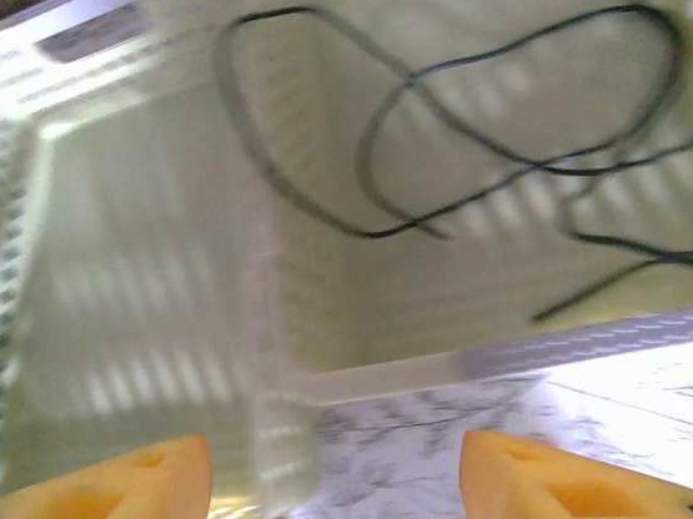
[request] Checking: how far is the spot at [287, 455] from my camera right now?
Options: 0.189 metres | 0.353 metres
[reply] 0.189 metres
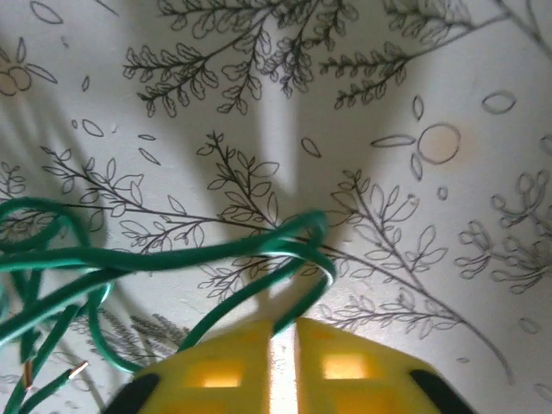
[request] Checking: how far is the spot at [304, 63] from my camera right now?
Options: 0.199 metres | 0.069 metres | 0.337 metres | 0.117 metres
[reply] 0.069 metres
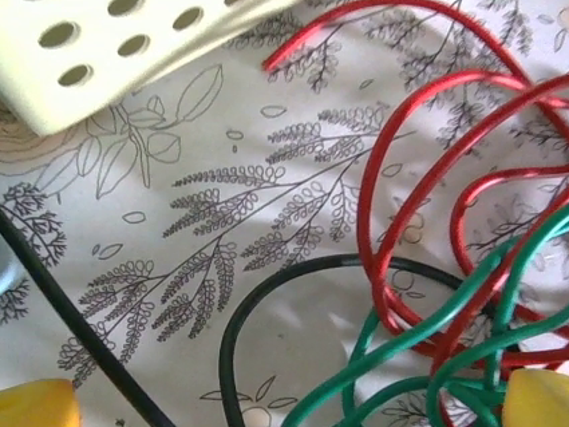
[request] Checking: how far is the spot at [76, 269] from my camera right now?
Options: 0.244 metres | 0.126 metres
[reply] 0.126 metres
